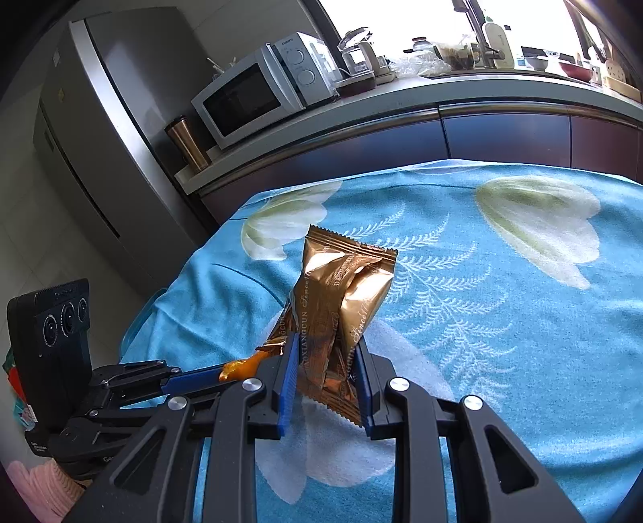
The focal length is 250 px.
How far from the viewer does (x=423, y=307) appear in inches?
5.88

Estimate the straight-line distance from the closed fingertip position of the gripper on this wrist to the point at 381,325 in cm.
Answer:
4.5

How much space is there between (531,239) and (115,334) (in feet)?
5.80

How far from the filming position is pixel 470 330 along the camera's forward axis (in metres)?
0.12

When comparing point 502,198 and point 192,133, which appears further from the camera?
point 192,133

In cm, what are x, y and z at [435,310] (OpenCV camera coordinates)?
(7.1, 2.0, 14.4)

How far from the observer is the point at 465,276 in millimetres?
150

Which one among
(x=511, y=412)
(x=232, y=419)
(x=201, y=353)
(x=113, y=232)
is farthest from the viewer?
(x=113, y=232)

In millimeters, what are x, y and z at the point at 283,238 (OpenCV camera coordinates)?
(-46, -47, 283)

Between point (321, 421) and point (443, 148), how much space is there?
1.751 ft

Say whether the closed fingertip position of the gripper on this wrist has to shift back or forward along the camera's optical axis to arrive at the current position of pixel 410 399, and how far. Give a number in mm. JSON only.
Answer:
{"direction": "back", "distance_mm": 60}

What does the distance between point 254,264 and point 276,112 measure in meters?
0.59

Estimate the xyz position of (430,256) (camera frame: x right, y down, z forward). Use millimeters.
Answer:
(81, -17, 174)

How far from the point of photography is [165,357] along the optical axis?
0.730 ft

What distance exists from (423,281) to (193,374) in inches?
6.93

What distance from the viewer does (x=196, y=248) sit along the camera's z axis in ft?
2.45

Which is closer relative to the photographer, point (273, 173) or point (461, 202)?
point (461, 202)

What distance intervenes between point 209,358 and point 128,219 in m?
0.89

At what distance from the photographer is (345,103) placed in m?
0.45

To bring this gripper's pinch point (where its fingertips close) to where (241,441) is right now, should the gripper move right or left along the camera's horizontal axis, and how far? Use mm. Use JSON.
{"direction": "left", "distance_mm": 23}

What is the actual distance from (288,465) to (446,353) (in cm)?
11.1

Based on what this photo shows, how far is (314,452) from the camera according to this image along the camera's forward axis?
0.11 meters

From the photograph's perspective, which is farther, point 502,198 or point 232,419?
point 502,198

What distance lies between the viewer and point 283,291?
215 millimetres

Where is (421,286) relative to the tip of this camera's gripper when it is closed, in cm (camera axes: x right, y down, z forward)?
(6.7, -3.1, 3.2)

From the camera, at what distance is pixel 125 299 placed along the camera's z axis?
1184mm

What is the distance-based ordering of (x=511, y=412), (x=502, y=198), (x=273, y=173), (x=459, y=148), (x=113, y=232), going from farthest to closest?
(x=113, y=232)
(x=273, y=173)
(x=459, y=148)
(x=502, y=198)
(x=511, y=412)
